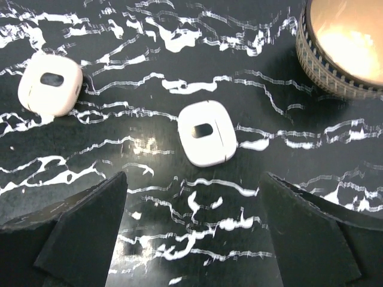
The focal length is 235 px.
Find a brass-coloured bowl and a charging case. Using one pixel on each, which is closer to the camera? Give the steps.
Brass-coloured bowl: pixel (347, 48), depth ≈ 22.5 cm
Charging case: pixel (207, 133), depth ≈ 19.0 cm
Compare the depths: 19.0 < 22.5
Closer: charging case
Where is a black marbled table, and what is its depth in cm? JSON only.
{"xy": [149, 36], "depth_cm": 23.6}
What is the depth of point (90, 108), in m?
0.21
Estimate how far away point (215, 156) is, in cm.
19.0
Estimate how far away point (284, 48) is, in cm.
24.3
